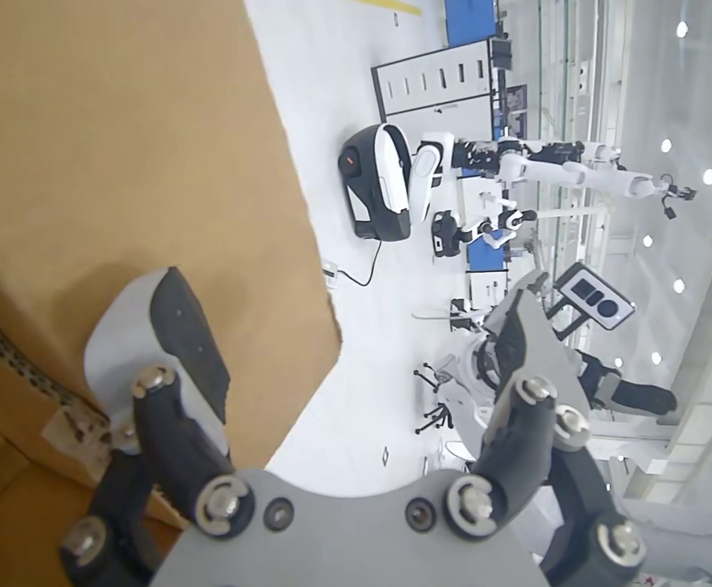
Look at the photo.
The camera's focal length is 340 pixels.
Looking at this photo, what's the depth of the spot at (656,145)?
~4.74 m
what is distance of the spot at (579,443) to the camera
~0.08 m
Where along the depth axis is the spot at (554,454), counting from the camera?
~0.08 m
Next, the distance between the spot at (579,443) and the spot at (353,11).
~2.77 m
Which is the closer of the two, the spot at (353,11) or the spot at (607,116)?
the spot at (353,11)
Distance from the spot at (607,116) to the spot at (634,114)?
~0.37 m
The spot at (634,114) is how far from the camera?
~4.73 m
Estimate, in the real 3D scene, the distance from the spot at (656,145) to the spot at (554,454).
~6.84 m
